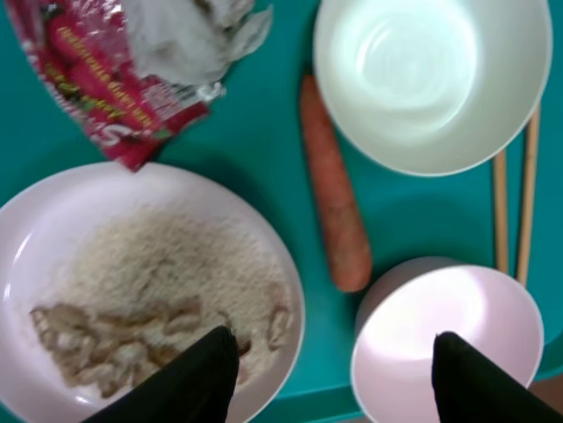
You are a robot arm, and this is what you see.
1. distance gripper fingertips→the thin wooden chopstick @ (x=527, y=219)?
It measures 21.3 centimetres.
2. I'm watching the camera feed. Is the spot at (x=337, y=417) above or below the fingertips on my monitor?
In the picture, the spot at (x=337, y=417) is below the fingertips.
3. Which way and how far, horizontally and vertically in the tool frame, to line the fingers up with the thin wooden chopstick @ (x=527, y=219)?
Move the gripper 13.1 centimetres to the right and 4.6 centimetres down.
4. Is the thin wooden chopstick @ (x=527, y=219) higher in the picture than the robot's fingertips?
Yes.
